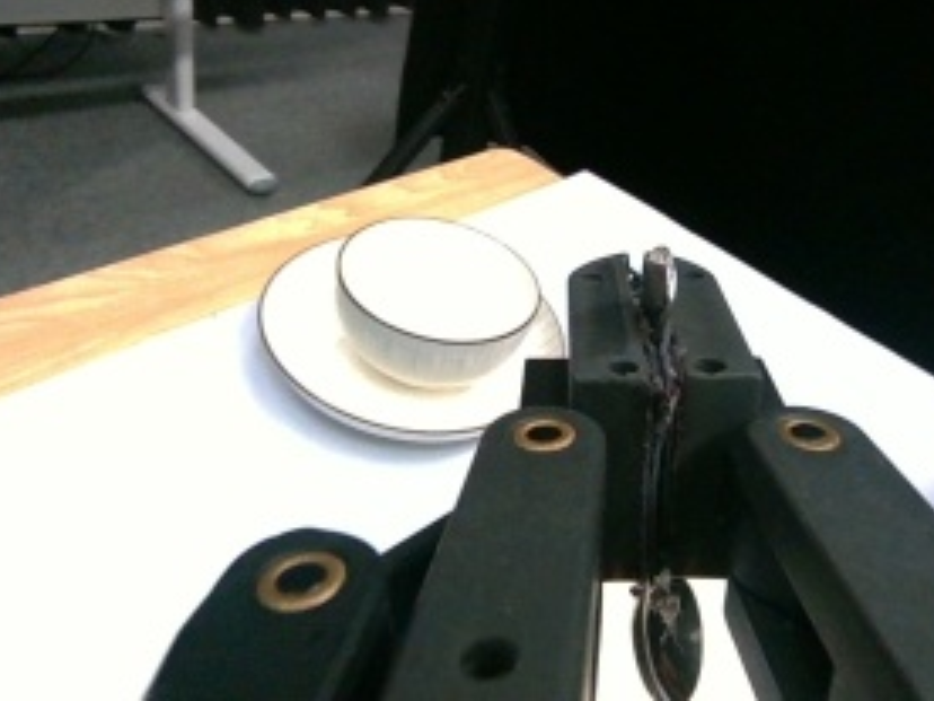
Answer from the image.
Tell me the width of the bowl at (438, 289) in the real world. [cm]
11.3cm
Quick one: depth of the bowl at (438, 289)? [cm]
45.9cm
